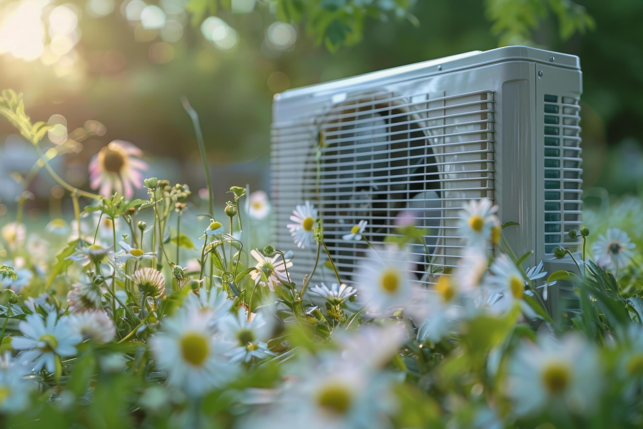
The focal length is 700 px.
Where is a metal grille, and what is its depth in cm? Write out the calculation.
Location: (384, 173)
Endpoints: (273, 199), (493, 146)
Size in pixels = sqrt((493 - 273)^2 + (199 - 146)^2) = 226 px
Physical size ≈ 53.3 cm
Distance from the camera = focal length * physical size / size in pixels = 700 * 53.3 / 226 = 165.1 cm
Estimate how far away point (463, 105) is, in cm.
147.1
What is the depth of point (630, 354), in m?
0.841
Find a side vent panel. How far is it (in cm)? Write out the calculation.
Location: (561, 172)
Endpoints: (560, 96), (563, 246)
Size in pixels = sqrt((563 - 560)^2 + (246 - 96)^2) = 150 px
Physical size ≈ 32.2 cm
Distance from the camera = focal length * physical size / size in pixels = 700 * 32.2 / 150 = 150.3 cm
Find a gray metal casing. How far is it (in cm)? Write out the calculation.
Location: (503, 128)
Endpoints: (274, 142), (578, 132)
Size in pixels = sqrt((578 - 274)^2 + (142 - 132)^2) = 304 px
Physical size ≈ 63.4 cm
Distance from the camera = focal length * physical size / size in pixels = 700 * 63.4 / 304 = 146.0 cm
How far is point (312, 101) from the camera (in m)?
1.856
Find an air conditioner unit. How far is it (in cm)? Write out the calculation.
Location: (434, 155)
Endpoints: (274, 176), (578, 137)
Size in pixels = sqrt((578 - 274)^2 + (176 - 137)^2) = 306 px
Physical size ≈ 67.2 cm
Distance from the camera = focal length * physical size / size in pixels = 700 * 67.2 / 306 = 153.7 cm
